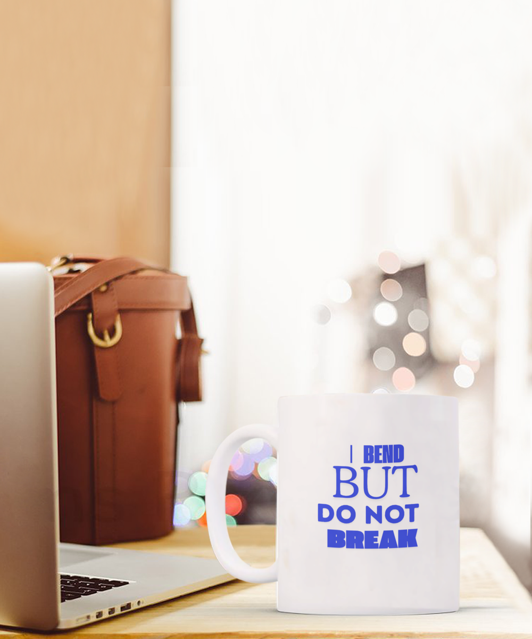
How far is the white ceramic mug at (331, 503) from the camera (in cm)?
74.7
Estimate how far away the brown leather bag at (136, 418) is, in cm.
100.9
